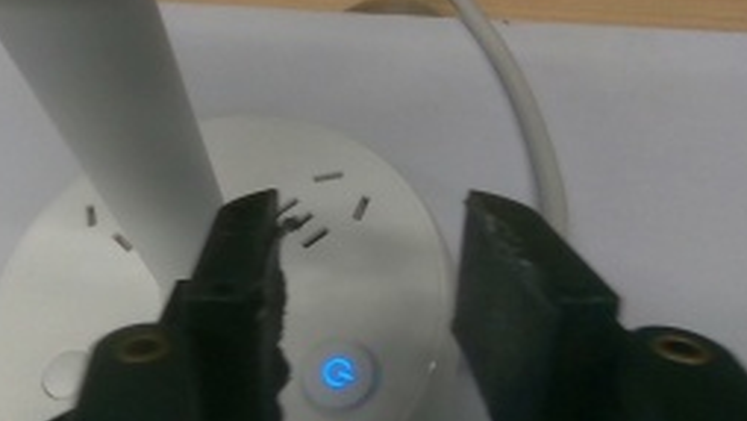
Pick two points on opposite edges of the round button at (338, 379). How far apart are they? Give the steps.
Actual size ≈ 1.4 cm
Endpoints: (338, 342), (338, 407)
Size in the image = 407 − 342 = 65 px
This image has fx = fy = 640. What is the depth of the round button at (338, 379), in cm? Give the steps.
Distance = focal length × actual size ÷ size in the image = 640 × 1.4 ÷ 65 = 13.8 cm
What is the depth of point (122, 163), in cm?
10.7
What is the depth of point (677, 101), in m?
0.209
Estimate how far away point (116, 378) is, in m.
0.065
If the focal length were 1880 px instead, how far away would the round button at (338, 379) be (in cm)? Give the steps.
Distance = focal length × actual size ÷ size in the image = 1880 × 1.4 ÷ 65 = 40.5 cm
